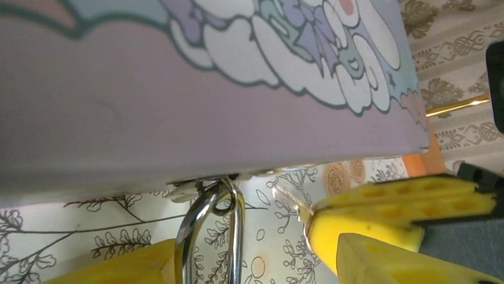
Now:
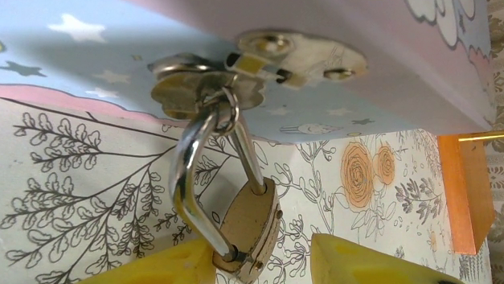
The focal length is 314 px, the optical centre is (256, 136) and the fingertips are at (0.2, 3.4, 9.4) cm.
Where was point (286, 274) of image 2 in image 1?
out of view
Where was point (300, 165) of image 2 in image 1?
[294, 195]
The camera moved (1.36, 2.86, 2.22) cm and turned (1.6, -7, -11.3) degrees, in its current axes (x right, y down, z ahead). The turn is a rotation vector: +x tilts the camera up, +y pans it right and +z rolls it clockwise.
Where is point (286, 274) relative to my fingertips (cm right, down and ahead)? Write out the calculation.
Same point in image 1: out of view, so can't triangulate
Depth ≈ 13.0 cm
Right of the camera = (x - centre x) · depth / focal length = (286 - 256) · 13.0 / 314 = 1.2 cm
Down from the camera = (y - centre y) · depth / focal length = (274 - 136) · 13.0 / 314 = 5.7 cm
From the fingertips = (right, down, depth) - fingertips = (1.2, 5.7, 13.0) - (0.2, 3.4, 9.4) = (1.0, 2.3, 3.6) cm
Between the fingers? no
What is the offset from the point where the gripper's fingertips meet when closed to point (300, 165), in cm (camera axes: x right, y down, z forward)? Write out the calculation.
Same point in image 1: (294, 195)
Lens distortion: small
Corrected for the turn = (294, 195) rotated by (-1.6, 7, 11.3) degrees = (320, 216)
Disparity in y = 216 - 165 = 51 px
Pixels from centre = 216 - 136 = 80 px
Depth = (focal length · move down - pixels from centre · move ahead) / disparity = (314 · 2.86 - 80 · 2.22) / 51 = (898.04 - 177.6) / 51 = 720.44 / 51 = 14.1 cm
Right of the camera = (x - centre x) · depth / focal length = (300 - 256) · 14.1 / 314 = 2.0 cm
Down from the camera = (y - centre y) · depth / focal length = (165 - 136) · 14.1 / 314 = 1.3 cm
From the fingertips = (right, down, depth) - fingertips = (2.0, 1.3, 14.1) - (0.2, 3.4, 9.4) = (1.8, -2.1, 4.7) cm
Between the fingers? no
